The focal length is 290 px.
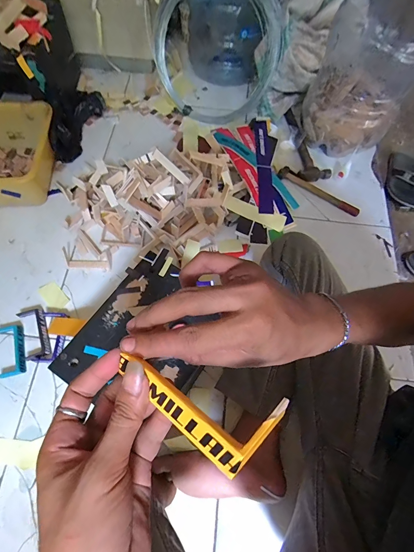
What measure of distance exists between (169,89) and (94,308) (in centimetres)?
66.2

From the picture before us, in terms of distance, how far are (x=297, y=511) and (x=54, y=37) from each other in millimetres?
1121

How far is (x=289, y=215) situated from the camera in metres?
0.787

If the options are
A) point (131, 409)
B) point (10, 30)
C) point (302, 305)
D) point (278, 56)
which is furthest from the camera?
point (278, 56)

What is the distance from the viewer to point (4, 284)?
2.158ft

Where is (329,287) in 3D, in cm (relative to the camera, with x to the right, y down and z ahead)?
(22.1, 2.5, 54.0)

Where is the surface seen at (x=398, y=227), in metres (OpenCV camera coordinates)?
(0.595, -0.143, 0.961)

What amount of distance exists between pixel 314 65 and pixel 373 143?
0.855 ft

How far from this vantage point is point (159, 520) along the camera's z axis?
345 millimetres

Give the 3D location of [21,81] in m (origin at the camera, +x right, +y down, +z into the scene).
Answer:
(-0.441, -0.455, 0.732)

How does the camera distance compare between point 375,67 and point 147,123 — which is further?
point 147,123

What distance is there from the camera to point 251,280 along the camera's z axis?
0.207 metres

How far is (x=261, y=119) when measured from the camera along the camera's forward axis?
3.038ft

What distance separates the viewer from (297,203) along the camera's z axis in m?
0.810

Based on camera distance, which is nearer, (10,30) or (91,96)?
(10,30)

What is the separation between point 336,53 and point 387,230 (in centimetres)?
42.2

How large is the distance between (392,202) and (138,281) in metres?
0.847

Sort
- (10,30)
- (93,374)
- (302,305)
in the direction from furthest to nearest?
(10,30) → (302,305) → (93,374)

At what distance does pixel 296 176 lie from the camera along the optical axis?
0.844 m

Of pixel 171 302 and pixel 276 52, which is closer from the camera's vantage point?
pixel 171 302

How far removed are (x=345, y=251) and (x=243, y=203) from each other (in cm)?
28.5

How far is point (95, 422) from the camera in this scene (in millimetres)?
206

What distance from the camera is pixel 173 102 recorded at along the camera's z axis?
911 millimetres
